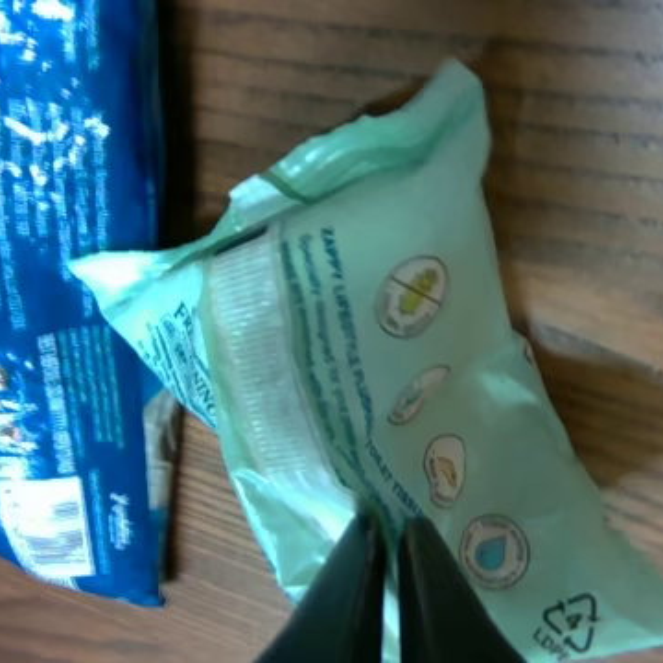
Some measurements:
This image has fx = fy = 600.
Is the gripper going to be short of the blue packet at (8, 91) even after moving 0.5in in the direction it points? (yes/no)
yes

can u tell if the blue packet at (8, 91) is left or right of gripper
The blue packet at (8, 91)? left.

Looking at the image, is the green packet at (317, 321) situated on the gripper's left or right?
Left, no doubt.

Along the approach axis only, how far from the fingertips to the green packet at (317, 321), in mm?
Around 9mm to go.

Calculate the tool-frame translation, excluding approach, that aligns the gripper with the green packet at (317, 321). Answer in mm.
Move the gripper 10mm left and 36mm up.

